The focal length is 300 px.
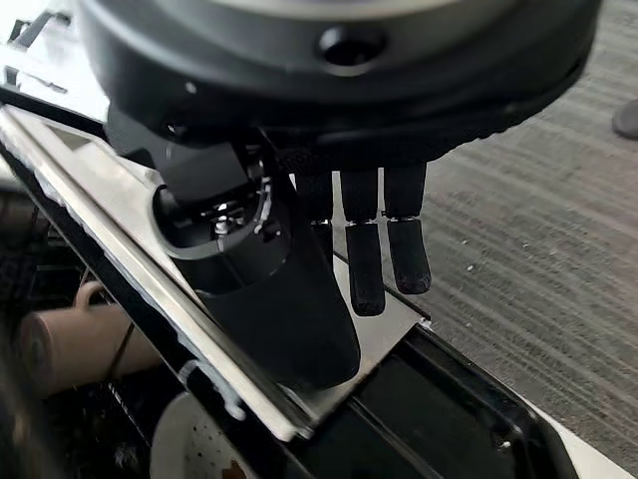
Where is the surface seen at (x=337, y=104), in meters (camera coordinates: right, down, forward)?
(0.003, -0.023, 0.048)

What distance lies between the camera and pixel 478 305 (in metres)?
0.571

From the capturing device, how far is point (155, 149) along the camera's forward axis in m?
0.058

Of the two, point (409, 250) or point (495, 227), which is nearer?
point (409, 250)

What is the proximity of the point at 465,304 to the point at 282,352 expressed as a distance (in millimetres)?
579

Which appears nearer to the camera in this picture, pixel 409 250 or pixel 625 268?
pixel 409 250

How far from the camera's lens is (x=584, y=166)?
0.508 metres

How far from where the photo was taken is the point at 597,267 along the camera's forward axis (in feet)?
1.627

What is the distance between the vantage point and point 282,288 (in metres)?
0.072

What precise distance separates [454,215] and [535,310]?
221mm

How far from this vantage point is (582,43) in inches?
1.82

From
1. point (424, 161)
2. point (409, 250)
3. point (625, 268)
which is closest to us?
point (424, 161)

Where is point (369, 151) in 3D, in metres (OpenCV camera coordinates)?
(0.012, -0.023, 0.069)

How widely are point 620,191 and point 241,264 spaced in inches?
26.43

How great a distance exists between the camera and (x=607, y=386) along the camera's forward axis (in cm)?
48.4

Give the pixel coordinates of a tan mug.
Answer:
(69, 338)

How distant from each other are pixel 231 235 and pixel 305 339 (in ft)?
0.138

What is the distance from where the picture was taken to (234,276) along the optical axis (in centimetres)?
6.5

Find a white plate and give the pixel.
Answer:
(188, 439)
